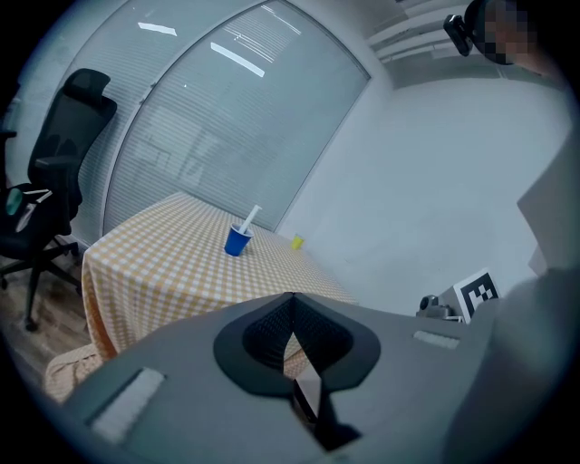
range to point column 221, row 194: 70.9 centimetres.
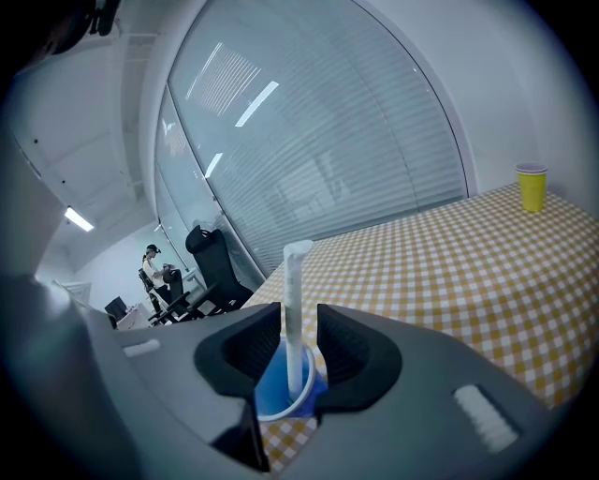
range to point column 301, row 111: 36.7 centimetres.
